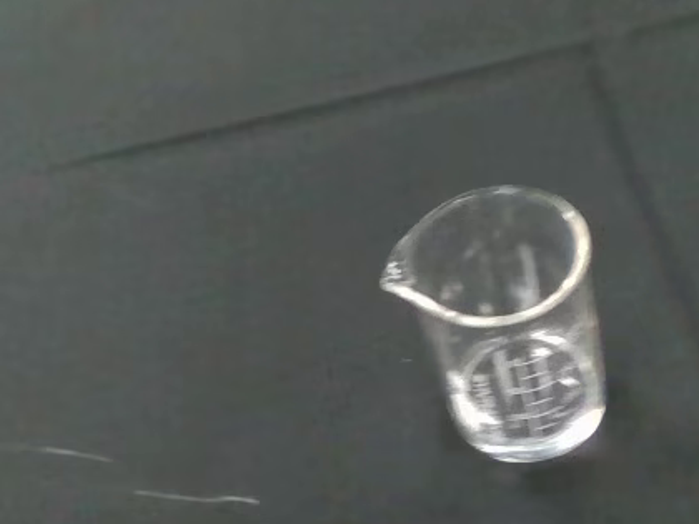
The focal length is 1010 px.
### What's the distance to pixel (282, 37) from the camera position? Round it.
27 in

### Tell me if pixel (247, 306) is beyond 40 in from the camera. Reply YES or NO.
NO

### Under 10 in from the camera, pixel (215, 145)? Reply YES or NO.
NO

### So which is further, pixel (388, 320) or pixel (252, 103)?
pixel (252, 103)

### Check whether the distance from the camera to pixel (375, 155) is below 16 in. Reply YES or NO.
NO

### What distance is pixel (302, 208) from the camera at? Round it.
22 in

